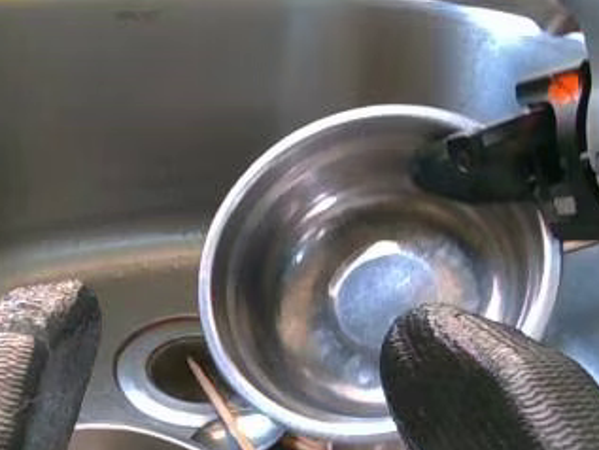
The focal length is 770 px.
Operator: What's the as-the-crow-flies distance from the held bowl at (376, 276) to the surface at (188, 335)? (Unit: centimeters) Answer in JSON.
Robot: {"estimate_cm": 23}
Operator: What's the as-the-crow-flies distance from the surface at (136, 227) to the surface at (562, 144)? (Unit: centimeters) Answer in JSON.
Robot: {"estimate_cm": 37}
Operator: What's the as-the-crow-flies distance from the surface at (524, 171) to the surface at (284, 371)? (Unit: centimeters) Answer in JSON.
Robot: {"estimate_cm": 12}
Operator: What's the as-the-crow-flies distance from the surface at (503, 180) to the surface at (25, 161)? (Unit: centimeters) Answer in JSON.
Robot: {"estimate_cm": 35}
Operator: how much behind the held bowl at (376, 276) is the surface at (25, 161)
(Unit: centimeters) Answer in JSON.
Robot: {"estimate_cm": 20}
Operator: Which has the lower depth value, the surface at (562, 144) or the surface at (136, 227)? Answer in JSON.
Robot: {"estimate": "surface at (562, 144)"}
